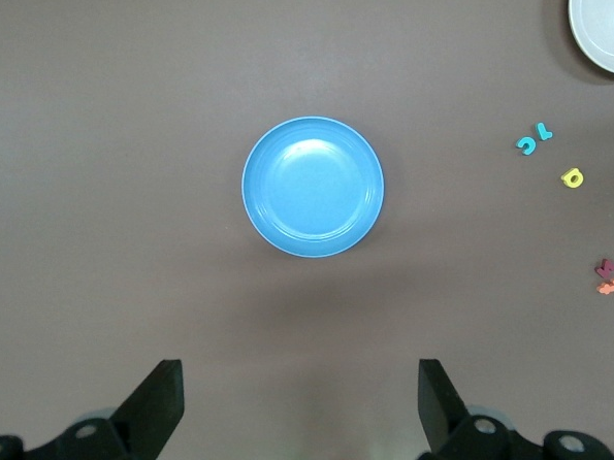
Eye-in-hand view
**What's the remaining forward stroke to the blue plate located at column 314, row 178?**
0.416 m more.

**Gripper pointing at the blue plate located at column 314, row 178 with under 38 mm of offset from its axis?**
No.

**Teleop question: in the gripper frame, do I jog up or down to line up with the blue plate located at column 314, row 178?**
Shift up.

